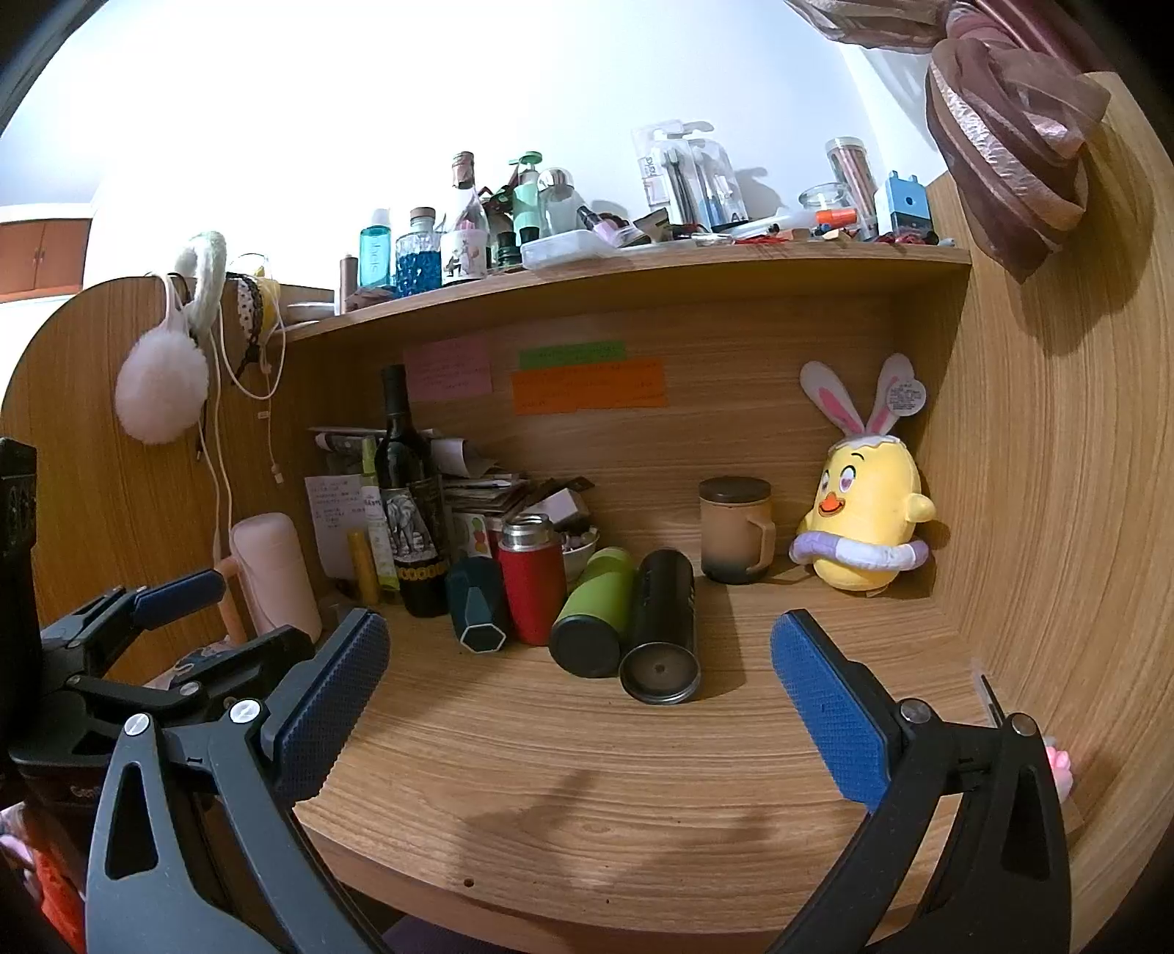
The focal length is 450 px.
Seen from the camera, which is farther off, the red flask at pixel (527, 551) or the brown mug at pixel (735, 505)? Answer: The brown mug.
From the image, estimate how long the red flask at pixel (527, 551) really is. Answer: About 13.4 cm.
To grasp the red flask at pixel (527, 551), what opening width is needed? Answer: About 5.8 cm.
